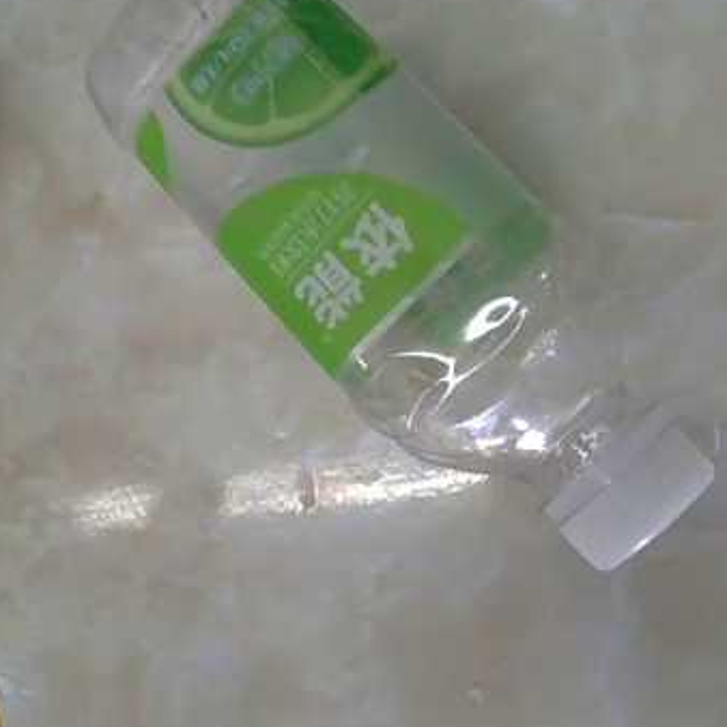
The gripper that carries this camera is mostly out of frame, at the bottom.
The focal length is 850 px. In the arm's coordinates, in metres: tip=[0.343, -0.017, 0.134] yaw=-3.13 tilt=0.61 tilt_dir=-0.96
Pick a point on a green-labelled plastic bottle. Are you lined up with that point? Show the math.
Green-labelled plastic bottle: at (366, 321)
Going straight down, the gripper lands at: (557, 551)
Error right in the picture: about -0.026 m
Error up in the picture: about 0.051 m
Picture right, in the arm's axes = (cos(yaw), sin(yaw)) = (cos(-3.13), sin(-3.13)) = (-1.000, -0.012)
Picture up, in the arm's axes = (-sin(yaw), cos(yaw)) = (0.012, -1.000)
Move = error right * picture right + error up * picture up = -0.026 * (-1.000, -0.012) + 0.051 * (0.012, -1.000) = (0.027, -0.051) m
Goal = tip + move = (0.343, -0.017) + (0.027, -0.051) = (0.370, -0.068) m
Length of the move = sqrt(0.027^2 + (-0.051)^2) = 0.058 m
Lined up (within 0.02 m)? 0.058 >= 0.02, so no
